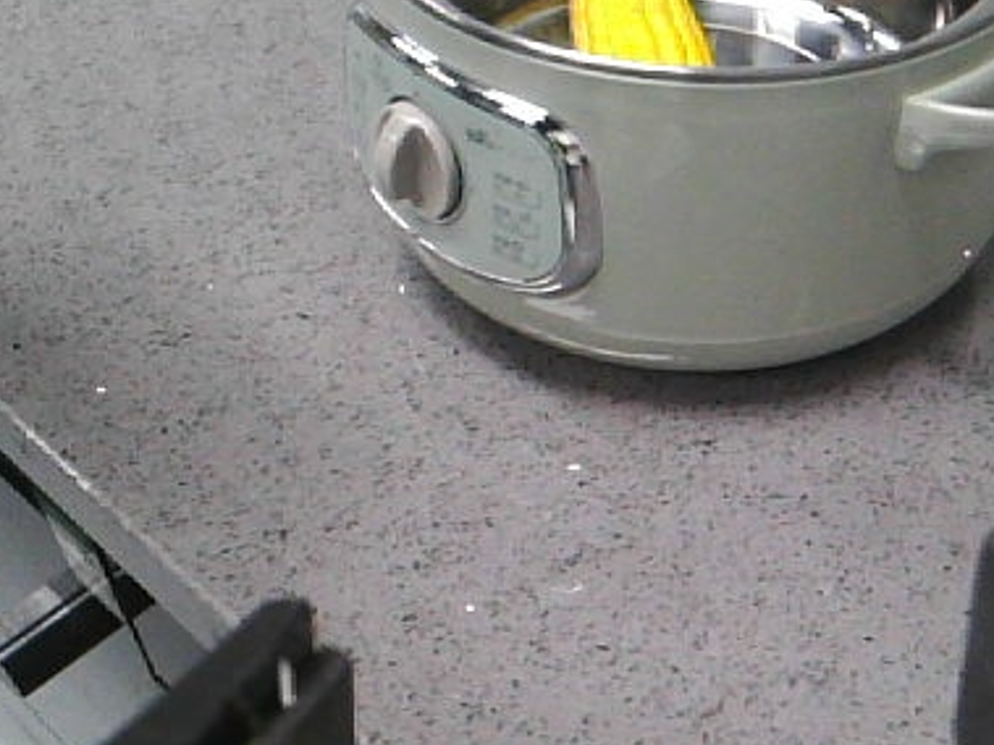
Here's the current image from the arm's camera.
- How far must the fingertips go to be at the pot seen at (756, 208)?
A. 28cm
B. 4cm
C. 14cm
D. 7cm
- A.
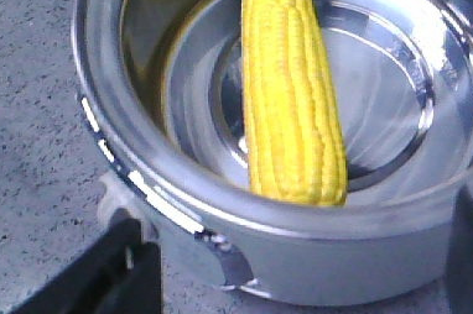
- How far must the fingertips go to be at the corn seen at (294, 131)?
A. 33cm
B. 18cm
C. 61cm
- B.
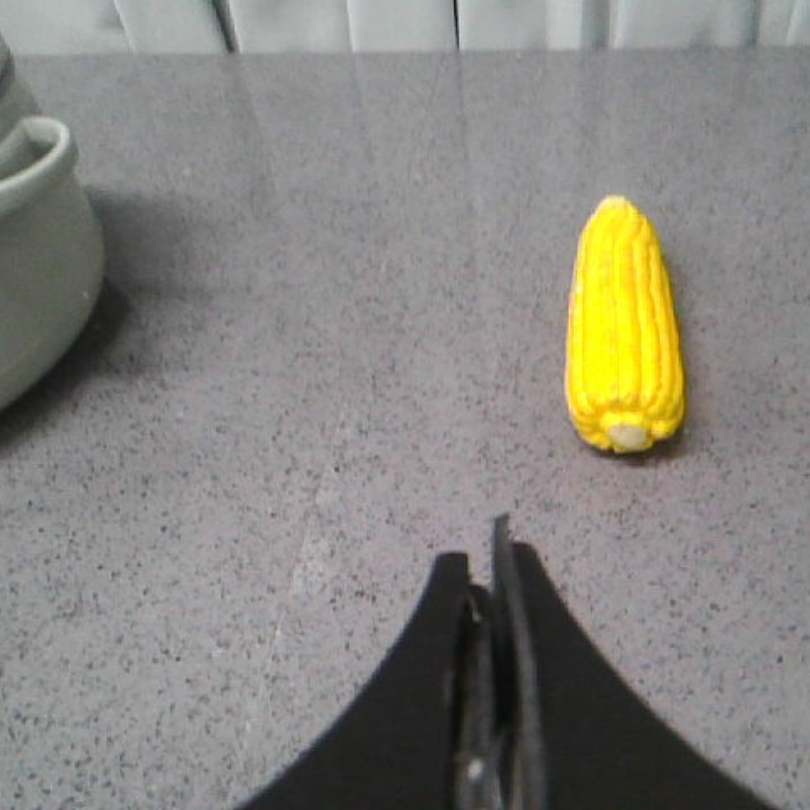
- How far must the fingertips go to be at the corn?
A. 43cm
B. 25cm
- B.
